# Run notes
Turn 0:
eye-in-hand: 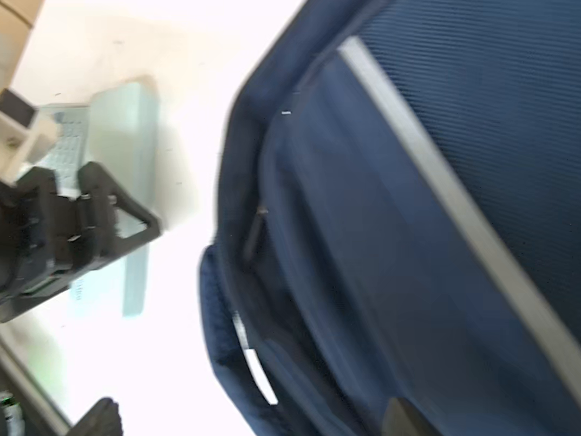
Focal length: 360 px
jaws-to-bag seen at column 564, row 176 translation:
right: 122 mm, up: 36 mm, forward: 67 mm
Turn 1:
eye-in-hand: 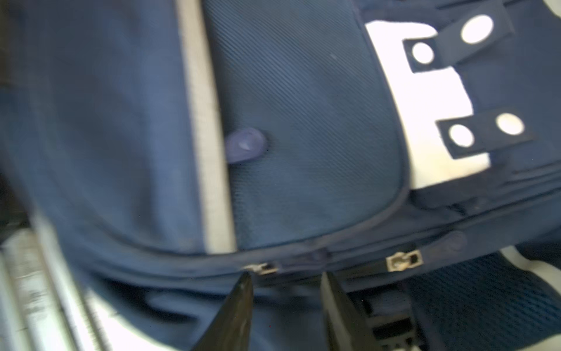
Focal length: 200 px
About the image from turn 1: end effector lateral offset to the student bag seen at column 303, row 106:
right: 11 mm
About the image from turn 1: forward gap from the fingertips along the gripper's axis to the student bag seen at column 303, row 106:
39 mm
